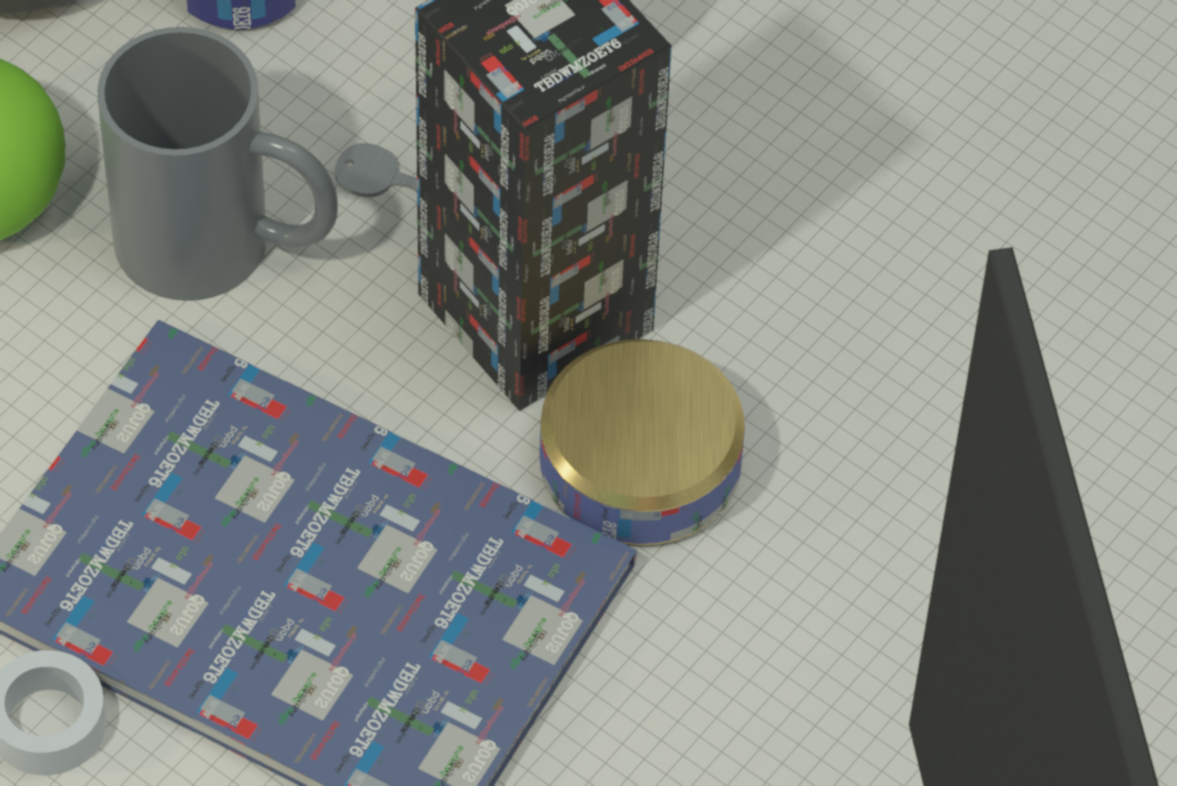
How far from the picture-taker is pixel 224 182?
1905 mm

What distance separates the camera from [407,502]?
1899 mm

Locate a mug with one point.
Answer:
[199,192]

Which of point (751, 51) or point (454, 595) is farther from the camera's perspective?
point (751, 51)

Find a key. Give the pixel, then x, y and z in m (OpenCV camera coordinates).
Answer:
(370, 171), at (-0.096, -0.097, 2.003)

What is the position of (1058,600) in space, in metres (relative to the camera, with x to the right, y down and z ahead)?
(0.146, 0.064, 1.423)

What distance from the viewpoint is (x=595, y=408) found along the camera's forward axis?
6.231ft

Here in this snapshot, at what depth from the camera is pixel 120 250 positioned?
1.962 metres

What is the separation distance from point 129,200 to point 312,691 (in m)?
0.228

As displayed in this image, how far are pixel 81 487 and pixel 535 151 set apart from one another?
257 mm

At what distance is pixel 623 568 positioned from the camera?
6.180ft

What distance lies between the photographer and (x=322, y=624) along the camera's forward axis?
186.6 centimetres

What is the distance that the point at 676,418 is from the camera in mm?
1898

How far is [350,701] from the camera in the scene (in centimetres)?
184.6

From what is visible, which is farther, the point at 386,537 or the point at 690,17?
the point at 690,17

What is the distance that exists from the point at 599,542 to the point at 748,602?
6.6 centimetres

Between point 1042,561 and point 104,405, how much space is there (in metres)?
0.595

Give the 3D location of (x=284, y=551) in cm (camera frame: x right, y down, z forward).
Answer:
(-12.5, 6.5, 188.4)
